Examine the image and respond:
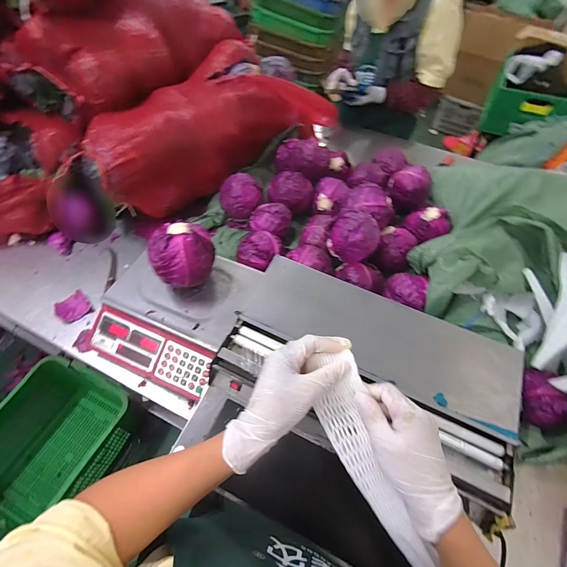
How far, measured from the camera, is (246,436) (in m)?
0.28

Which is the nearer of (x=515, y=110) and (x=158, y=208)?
(x=158, y=208)

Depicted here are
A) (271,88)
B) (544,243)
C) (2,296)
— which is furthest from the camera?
(271,88)

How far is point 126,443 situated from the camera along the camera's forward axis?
1.22 meters

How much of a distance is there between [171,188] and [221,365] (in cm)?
55.2

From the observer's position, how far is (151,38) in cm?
83.7

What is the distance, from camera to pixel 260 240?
0.74 metres

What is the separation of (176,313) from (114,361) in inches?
7.08

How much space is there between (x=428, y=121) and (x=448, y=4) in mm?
1480

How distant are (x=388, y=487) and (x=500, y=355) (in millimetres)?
354

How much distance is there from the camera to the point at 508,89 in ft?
5.04

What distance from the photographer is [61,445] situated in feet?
4.06

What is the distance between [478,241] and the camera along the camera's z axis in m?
0.62

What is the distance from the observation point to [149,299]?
62.3 centimetres

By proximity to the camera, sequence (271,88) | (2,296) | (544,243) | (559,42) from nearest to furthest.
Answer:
1. (544,243)
2. (2,296)
3. (271,88)
4. (559,42)

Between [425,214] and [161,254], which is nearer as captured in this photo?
[161,254]

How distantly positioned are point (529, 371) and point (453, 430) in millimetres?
252

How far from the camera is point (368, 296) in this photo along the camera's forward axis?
62.2 centimetres

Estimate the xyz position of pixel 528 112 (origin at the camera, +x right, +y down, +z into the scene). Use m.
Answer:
(1.070, -0.737, 1.499)

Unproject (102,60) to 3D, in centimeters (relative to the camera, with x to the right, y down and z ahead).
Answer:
(-43.9, -52.8, 76.8)

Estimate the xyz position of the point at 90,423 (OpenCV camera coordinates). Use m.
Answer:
(-0.884, 0.643, 1.299)

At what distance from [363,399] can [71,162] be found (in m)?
0.91

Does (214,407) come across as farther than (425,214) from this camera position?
No
